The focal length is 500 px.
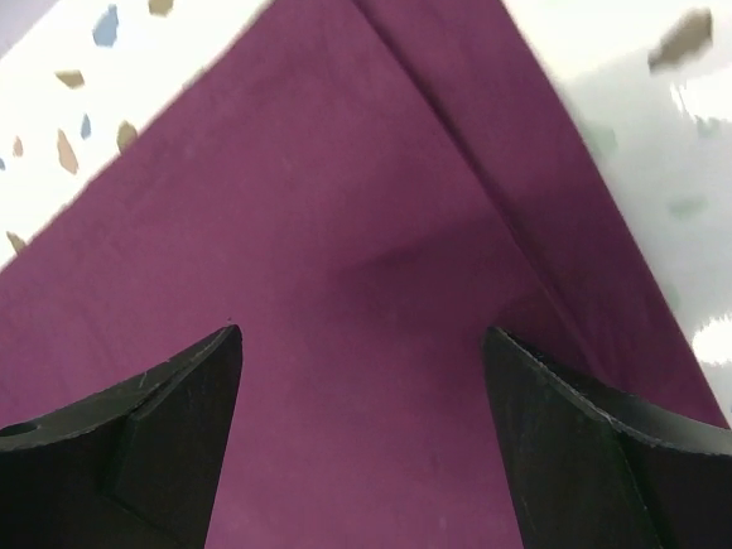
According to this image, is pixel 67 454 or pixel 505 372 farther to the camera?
pixel 505 372

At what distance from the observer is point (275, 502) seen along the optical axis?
0.214 meters

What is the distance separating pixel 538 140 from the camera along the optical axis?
13.5 centimetres

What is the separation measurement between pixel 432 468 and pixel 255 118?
0.451 feet

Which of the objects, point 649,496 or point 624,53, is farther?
point 624,53

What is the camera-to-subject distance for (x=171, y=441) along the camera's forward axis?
9.5 centimetres

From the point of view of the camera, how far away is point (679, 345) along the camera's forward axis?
133 millimetres

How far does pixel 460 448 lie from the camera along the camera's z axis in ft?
0.555

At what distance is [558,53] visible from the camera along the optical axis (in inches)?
5.06

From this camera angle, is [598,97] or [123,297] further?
[123,297]

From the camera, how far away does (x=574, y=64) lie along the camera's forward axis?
0.128 meters

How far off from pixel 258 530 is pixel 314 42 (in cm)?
20.4

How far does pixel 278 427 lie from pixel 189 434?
101 millimetres

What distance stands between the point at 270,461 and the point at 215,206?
108 millimetres

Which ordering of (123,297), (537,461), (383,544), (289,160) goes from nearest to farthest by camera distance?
(537,461) < (289,160) < (383,544) < (123,297)

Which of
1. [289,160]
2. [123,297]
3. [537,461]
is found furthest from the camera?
[123,297]

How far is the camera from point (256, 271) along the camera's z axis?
186mm

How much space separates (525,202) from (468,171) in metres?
0.019

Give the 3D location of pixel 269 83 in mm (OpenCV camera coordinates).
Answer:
(-32, -63, 165)

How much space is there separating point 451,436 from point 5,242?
24.1 centimetres

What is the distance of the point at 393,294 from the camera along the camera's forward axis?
0.165m

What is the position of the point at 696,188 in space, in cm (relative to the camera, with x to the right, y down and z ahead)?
(8.3, -2.1, 12.3)

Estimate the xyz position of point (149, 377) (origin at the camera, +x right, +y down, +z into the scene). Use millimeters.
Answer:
(-44, 21, 101)
